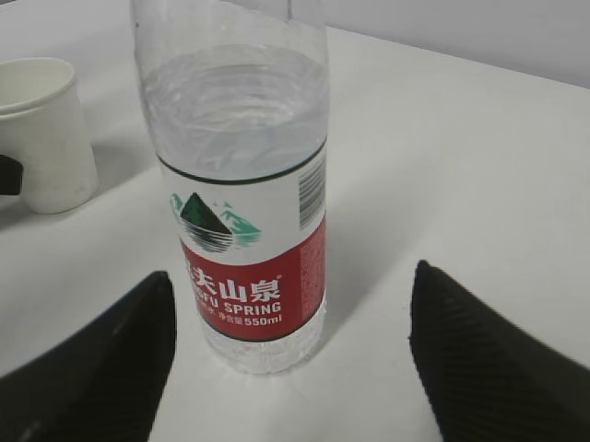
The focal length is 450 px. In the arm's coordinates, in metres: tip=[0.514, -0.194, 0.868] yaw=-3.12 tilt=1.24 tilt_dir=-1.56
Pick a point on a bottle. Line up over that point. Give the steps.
Bottle: at (232, 71)
Going straight down, the gripper lands: below the image
Gap right in the image: about -0.018 m
Gap up in the image: about 0.055 m
Image right, in the arm's axes = (cos(yaw), sin(yaw)) = (cos(-3.12), sin(-3.12)) = (-1.000, -0.022)
Image up, in the arm's axes = (-sin(yaw), cos(yaw)) = (0.022, -1.000)
Move = gap right * image right + gap up * image up = -0.018 * (-1.000, -0.022) + 0.055 * (0.022, -1.000) = (0.019, -0.055) m
Goal = tip + move = (0.514, -0.194) + (0.019, -0.055) = (0.533, -0.249) m
Length of the move = sqrt(0.019^2 + (-0.055)^2) = 0.058 m
Lined up to begin with (within 0.02 m)? 0.058 >= 0.02, so no
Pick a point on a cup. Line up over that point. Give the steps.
Cup: at (43, 137)
Going straight down, the gripper lands: below the image
Gap right in the image: about -0.154 m
Gap up in the image: about 0.175 m
Image right, in the arm's axes = (cos(yaw), sin(yaw)) = (cos(-3.12), sin(-3.12)) = (-1.000, -0.022)
Image up, in the arm's axes = (-sin(yaw), cos(yaw)) = (0.022, -1.000)
Move = gap right * image right + gap up * image up = -0.154 * (-1.000, -0.022) + 0.175 * (0.022, -1.000) = (0.158, -0.172) m
Goal = tip + move = (0.514, -0.194) + (0.158, -0.172) = (0.672, -0.366) m
Length of the move = sqrt(0.158^2 + (-0.172)^2) = 0.234 m
Lined up to begin with (within 0.02 m)? 0.234 >= 0.02, so no
